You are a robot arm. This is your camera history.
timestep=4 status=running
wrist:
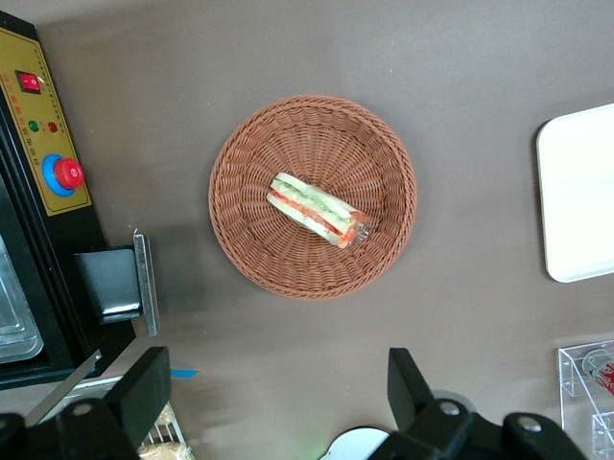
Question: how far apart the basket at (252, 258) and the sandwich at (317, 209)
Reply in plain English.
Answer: The distance of the basket at (252, 258) from the sandwich at (317, 209) is about 144 mm.

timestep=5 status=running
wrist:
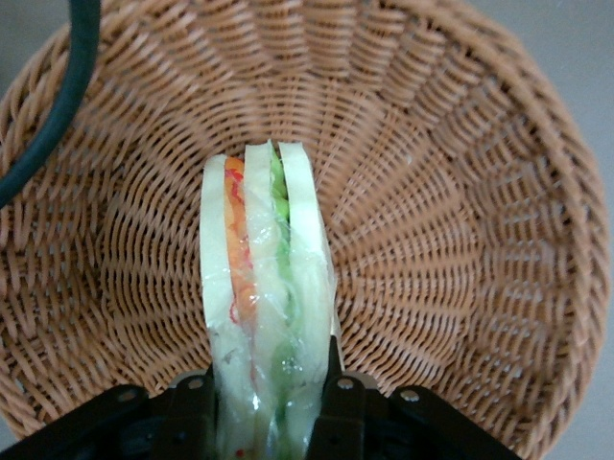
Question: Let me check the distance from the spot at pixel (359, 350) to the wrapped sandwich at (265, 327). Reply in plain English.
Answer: A straight line from the spot at pixel (359, 350) to the wrapped sandwich at (265, 327) would be 101 mm long.

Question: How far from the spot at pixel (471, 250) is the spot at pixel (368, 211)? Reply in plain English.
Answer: The distance from the spot at pixel (368, 211) to the spot at pixel (471, 250) is 61 mm.

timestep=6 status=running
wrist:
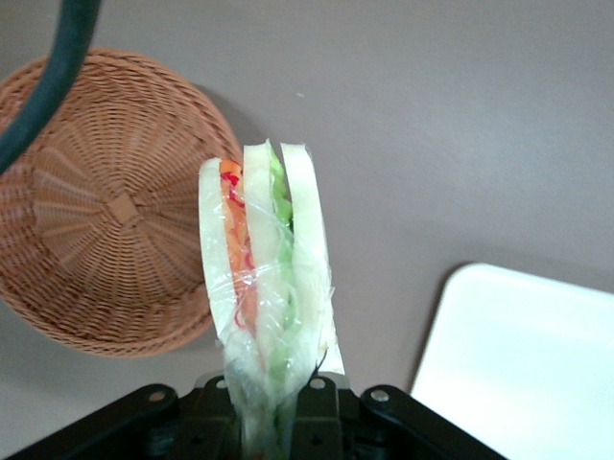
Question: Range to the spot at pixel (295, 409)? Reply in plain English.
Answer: The spot at pixel (295, 409) sits 102 mm from the camera.

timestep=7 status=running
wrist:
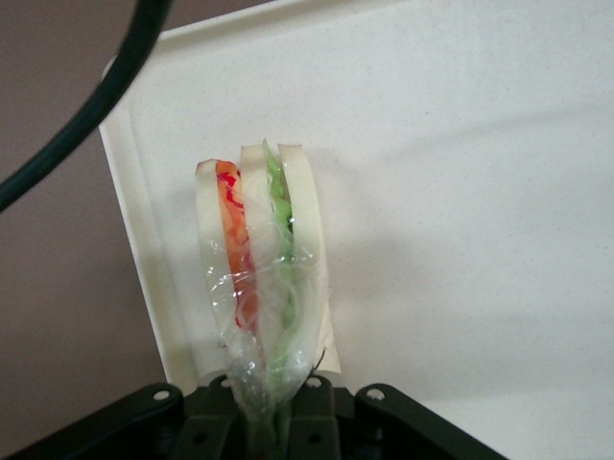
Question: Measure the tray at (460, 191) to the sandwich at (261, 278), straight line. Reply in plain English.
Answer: The vector from the tray at (460, 191) to the sandwich at (261, 278) has a length of 107 mm.

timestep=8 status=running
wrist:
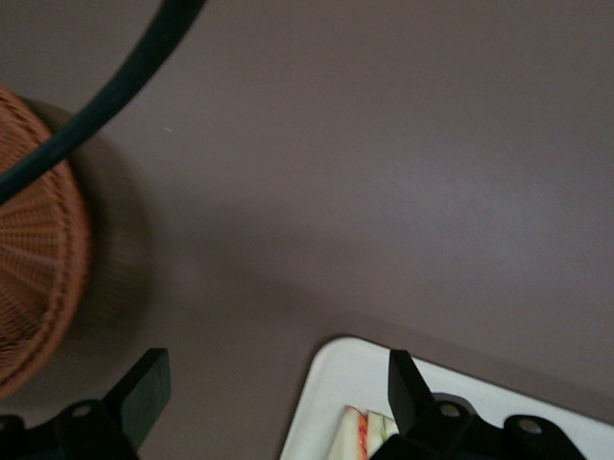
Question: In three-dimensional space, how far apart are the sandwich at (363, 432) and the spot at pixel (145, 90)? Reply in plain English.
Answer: The spot at pixel (145, 90) lies at a distance from the sandwich at (363, 432) of about 361 mm.

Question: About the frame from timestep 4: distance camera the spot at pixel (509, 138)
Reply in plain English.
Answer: As far as I can tell, the spot at pixel (509, 138) is 549 mm from the camera.

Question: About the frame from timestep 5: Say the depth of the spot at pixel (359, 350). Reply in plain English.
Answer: The spot at pixel (359, 350) sits 211 mm from the camera.

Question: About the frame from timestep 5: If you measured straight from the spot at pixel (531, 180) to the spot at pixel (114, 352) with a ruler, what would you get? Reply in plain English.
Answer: Going straight from the spot at pixel (531, 180) to the spot at pixel (114, 352) covers 239 mm.

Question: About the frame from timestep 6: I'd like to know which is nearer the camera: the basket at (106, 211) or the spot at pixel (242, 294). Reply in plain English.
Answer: Measured from the camera, the closer of the basket at (106, 211) and the spot at pixel (242, 294) is the spot at pixel (242, 294).

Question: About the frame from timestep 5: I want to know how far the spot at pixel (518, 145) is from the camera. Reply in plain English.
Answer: Seen from the camera, the spot at pixel (518, 145) lies at a depth of 165 mm.

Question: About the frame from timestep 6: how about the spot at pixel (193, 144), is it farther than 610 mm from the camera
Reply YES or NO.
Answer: NO

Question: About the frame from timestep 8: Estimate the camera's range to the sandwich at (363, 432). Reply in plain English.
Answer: The z-distance from the camera to the sandwich at (363, 432) is 327 mm.

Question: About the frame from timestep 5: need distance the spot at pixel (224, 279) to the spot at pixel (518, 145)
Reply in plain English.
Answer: The straight-line distance between the spot at pixel (224, 279) and the spot at pixel (518, 145) is 139 mm.

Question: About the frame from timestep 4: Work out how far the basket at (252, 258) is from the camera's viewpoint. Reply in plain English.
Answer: Along the camera's viewing axis, the basket at (252, 258) is 568 mm out.

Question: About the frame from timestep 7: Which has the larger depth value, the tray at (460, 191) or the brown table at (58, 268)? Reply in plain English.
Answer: Of the tray at (460, 191) and the brown table at (58, 268), the more distant from the viewpoint is the brown table.

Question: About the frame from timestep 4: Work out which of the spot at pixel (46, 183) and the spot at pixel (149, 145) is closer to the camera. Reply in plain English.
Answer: The nearer to the camera, of the spot at pixel (46, 183) and the spot at pixel (149, 145), is the spot at pixel (46, 183).

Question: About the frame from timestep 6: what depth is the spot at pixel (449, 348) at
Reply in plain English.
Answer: From the lens, the spot at pixel (449, 348) is about 396 mm away.

